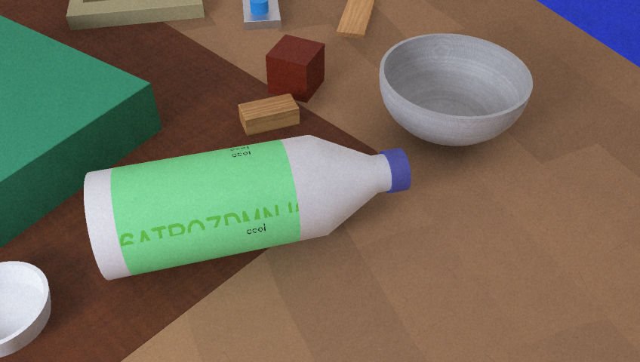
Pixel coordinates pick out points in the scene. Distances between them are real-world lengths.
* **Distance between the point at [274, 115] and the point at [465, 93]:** 0.170 m
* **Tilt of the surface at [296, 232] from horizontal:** 83 degrees
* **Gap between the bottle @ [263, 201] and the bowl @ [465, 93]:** 0.036 m
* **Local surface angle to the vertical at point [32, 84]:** 90 degrees
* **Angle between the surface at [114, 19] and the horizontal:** 90 degrees
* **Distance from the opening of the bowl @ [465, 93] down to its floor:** 0.050 m
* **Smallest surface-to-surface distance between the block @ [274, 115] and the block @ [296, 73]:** 0.014 m
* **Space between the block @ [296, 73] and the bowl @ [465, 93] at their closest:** 0.061 m
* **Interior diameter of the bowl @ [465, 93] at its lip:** 0.112 m
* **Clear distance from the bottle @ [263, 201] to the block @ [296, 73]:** 0.104 m
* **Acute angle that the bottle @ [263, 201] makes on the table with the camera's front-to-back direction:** 74 degrees
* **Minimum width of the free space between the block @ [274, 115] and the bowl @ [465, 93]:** 0.068 m
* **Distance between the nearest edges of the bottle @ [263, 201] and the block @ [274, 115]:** 0.070 m
